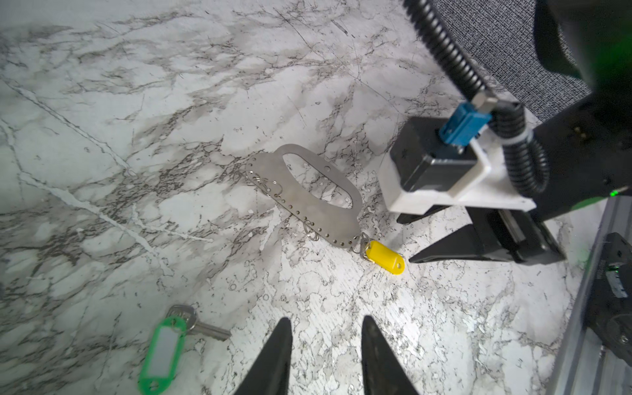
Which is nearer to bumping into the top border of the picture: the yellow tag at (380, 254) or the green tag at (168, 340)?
The yellow tag
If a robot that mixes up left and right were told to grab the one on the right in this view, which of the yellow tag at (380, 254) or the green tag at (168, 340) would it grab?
The green tag
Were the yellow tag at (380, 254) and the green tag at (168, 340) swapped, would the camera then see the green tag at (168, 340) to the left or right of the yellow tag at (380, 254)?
Right
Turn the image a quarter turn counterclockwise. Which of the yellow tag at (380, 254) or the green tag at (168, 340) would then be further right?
The green tag
